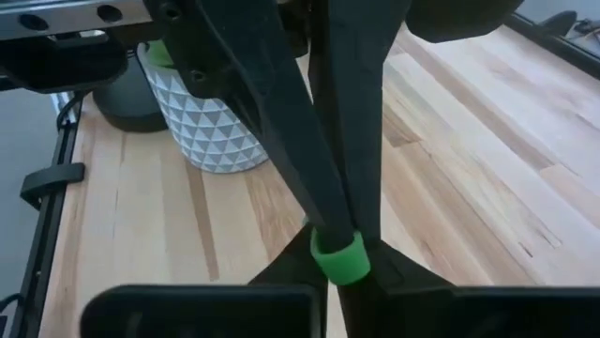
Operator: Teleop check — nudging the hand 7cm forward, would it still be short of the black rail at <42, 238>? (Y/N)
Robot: Y
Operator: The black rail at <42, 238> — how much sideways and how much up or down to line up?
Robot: Move 26.2cm left and 10.9cm down.
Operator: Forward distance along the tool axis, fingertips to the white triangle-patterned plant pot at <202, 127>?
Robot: Around 18.7cm to go.
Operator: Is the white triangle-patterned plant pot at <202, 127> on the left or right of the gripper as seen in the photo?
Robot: Looks like left.
